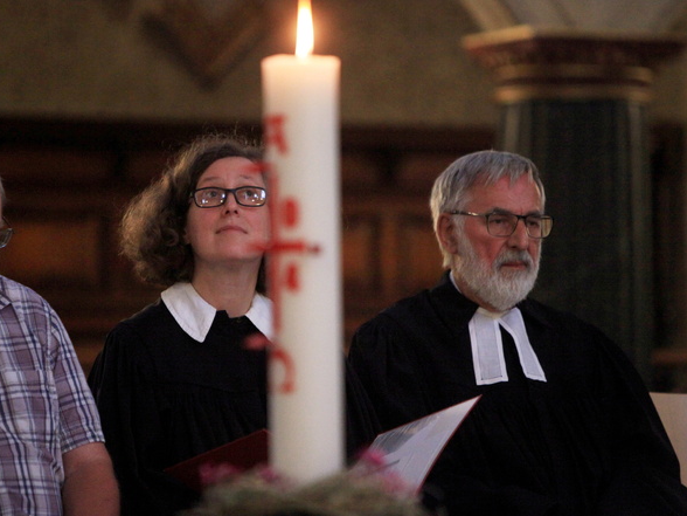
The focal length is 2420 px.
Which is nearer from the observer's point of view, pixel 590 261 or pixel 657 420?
pixel 657 420

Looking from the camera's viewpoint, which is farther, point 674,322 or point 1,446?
point 674,322

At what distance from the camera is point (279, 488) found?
2466 mm

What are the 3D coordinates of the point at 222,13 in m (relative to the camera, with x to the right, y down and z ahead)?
(-0.86, -1.74, 17.29)

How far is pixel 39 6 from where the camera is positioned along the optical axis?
16492 mm

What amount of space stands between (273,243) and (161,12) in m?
14.4

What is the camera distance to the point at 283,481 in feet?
8.26

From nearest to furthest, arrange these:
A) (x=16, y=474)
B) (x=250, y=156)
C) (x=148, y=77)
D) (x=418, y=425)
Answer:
1. (x=418, y=425)
2. (x=16, y=474)
3. (x=250, y=156)
4. (x=148, y=77)

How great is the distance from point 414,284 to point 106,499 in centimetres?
1316

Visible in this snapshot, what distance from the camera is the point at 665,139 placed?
18.6 meters

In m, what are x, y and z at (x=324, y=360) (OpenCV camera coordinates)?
(-0.02, 0.11, 2.56)

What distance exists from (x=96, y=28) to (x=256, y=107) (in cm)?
131

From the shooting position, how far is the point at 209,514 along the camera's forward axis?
2485 millimetres

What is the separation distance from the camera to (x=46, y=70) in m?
16.5

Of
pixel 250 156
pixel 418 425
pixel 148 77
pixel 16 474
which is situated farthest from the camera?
pixel 148 77

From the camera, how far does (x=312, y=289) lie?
8.39 ft

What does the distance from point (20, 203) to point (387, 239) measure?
9.41 ft

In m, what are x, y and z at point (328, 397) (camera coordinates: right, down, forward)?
(-0.02, 0.15, 2.57)

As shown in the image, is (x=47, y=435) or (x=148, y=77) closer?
(x=47, y=435)

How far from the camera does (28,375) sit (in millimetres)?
5273

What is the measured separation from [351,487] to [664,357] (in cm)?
1316

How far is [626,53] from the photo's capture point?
35.6 ft

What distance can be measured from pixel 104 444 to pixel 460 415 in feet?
6.10
